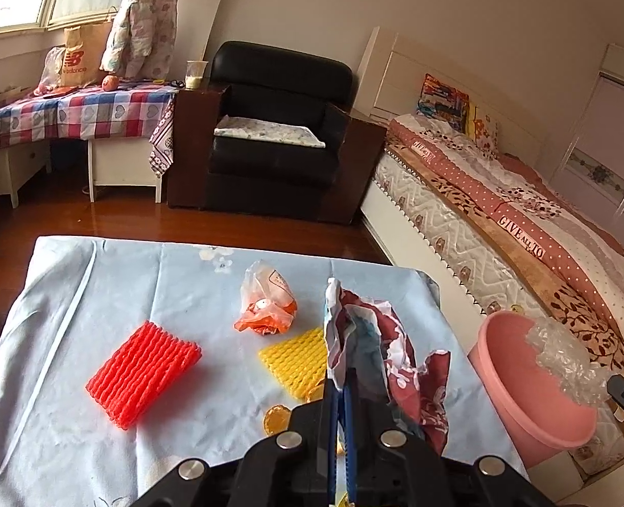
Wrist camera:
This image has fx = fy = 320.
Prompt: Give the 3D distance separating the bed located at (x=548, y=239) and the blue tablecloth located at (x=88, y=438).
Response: 95.9 centimeters

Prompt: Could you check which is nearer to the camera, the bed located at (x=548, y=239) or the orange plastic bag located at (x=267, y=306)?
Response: the orange plastic bag

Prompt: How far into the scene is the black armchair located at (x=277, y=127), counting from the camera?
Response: 142.9 centimeters

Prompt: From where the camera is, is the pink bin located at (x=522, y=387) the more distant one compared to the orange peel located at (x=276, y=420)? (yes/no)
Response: yes

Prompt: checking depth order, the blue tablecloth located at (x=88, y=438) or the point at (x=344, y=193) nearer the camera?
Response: the blue tablecloth located at (x=88, y=438)

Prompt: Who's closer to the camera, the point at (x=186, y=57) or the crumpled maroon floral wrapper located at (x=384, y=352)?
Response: the crumpled maroon floral wrapper located at (x=384, y=352)

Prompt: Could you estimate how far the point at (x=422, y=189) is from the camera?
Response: 112.3 centimeters

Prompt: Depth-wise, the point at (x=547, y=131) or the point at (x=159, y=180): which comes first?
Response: the point at (x=159, y=180)

